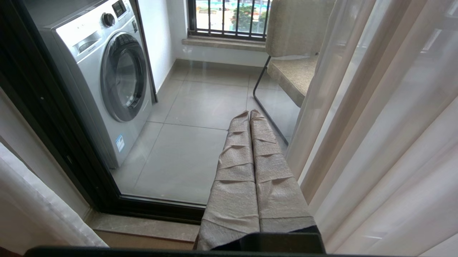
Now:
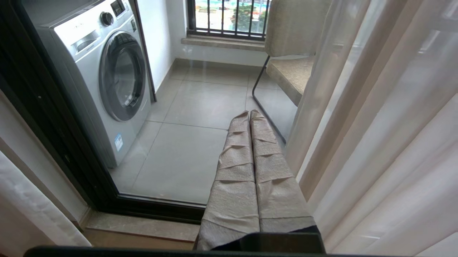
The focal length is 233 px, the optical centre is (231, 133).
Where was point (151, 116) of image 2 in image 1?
[153, 117]
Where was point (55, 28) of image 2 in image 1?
[57, 29]
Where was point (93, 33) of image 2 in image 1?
[94, 33]
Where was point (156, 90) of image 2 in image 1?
[157, 90]
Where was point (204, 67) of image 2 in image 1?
[204, 67]
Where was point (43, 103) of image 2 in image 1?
[45, 104]
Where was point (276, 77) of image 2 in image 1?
[277, 78]
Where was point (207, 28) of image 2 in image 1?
[208, 28]
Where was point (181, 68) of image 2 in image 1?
[181, 69]
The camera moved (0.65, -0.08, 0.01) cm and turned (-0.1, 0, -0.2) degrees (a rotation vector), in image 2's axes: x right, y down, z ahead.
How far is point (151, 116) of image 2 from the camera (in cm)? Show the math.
In image 1: (153, 117)
Lens distortion: small
With the camera's turn undone = (153, 117) rotated by (0.1, 0, 0.2) degrees = (153, 116)
Disparity in x = 153 - 151 = 2 px, too small to triangulate
Depth by eye: about 158.6 cm
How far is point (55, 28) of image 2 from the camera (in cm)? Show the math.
In image 1: (57, 29)
Lens distortion: small
With the camera's turn undone = (57, 29) rotated by (0.1, 0, 0.2) degrees = (57, 28)
Disparity in x = 57 - 55 = 2 px, too small to triangulate
Depth by eye: about 76.7 cm
